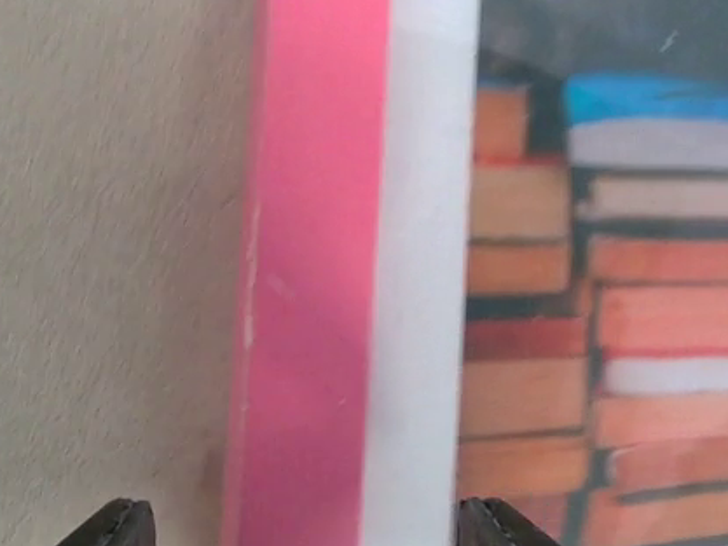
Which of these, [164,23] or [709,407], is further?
[709,407]

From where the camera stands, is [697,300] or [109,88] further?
[697,300]

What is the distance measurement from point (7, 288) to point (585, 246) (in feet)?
0.354

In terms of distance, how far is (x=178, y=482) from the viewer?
0.118 m

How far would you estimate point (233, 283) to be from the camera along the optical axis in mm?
123

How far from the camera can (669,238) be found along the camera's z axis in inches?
5.74

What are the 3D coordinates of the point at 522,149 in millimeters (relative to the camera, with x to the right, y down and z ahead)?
(30, -23, 134)

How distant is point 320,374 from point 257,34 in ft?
0.210

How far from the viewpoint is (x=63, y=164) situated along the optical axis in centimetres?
11.5

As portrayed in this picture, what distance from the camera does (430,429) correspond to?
124mm

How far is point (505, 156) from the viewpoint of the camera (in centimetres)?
13.2

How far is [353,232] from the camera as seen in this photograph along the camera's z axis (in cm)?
11.6

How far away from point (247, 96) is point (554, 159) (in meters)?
0.060

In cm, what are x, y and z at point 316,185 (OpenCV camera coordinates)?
(-0.8, -1.5, 11.5)

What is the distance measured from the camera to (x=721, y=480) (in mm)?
147

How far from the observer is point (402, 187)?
12.4cm

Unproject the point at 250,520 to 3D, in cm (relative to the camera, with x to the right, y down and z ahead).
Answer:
(-1.8, 4.0, 10.7)

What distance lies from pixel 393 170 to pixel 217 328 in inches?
1.68

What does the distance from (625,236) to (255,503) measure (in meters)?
0.089

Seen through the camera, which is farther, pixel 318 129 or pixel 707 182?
pixel 707 182

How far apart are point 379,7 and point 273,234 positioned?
4.4cm
